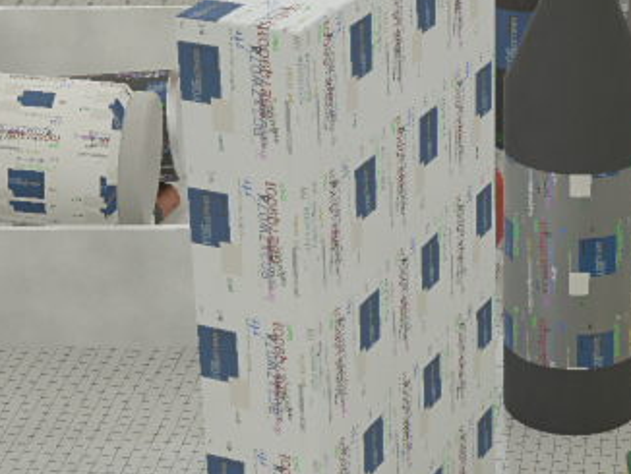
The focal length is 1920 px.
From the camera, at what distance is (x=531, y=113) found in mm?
945

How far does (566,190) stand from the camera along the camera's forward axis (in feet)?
3.125

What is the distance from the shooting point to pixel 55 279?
1108mm

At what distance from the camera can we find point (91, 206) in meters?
1.130

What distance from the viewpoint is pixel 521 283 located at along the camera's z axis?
0.990m

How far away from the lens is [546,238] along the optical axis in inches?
38.11

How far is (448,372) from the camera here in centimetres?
88.5

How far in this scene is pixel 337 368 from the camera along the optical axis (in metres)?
0.776

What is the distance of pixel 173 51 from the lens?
146.5 cm

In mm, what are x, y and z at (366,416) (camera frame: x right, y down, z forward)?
(22, 76, 810)
